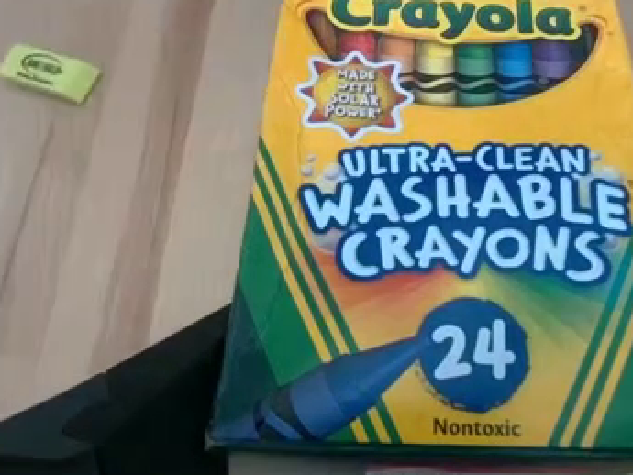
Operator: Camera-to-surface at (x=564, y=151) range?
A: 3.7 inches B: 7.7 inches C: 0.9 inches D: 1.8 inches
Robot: A
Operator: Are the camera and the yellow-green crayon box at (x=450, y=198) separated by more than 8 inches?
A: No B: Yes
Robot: A
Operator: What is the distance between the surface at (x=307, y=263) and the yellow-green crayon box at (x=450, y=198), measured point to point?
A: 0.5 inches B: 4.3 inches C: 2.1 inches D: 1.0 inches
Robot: D
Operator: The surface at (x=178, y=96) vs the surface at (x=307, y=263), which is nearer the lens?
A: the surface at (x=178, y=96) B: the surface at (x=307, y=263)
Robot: B
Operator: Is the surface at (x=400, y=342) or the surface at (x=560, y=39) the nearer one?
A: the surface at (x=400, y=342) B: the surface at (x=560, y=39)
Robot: A
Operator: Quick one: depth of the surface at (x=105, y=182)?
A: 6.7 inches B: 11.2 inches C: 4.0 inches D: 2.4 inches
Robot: B
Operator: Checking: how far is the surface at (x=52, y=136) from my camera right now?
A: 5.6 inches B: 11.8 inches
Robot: B
